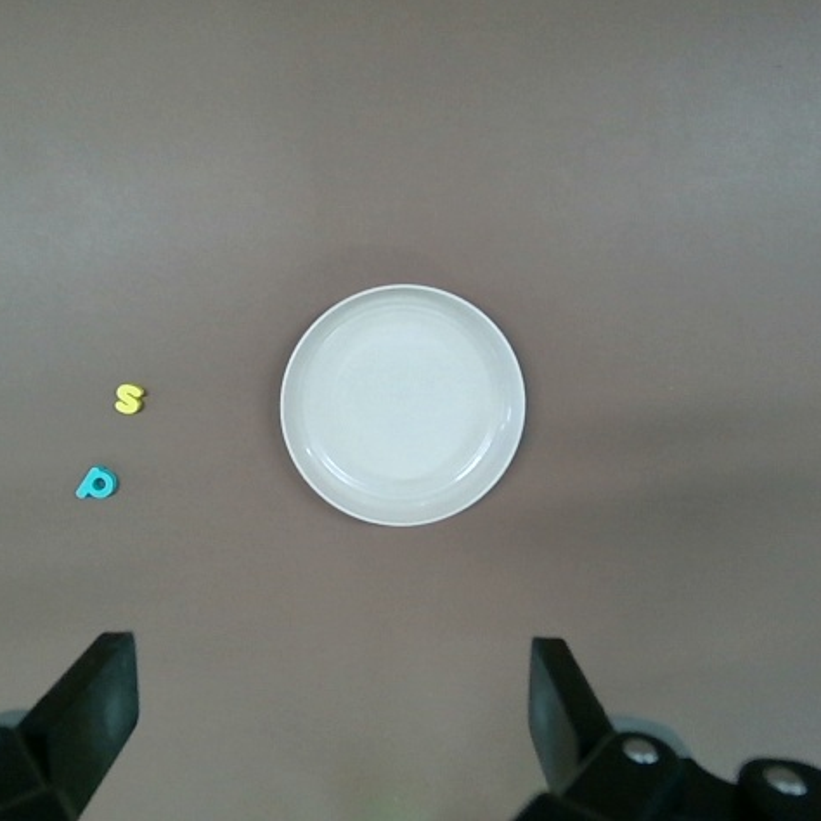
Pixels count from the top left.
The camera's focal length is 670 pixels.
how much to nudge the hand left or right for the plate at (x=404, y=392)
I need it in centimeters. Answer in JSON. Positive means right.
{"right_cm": 3.2}
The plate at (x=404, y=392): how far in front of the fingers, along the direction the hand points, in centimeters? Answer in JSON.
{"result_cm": 40.1}
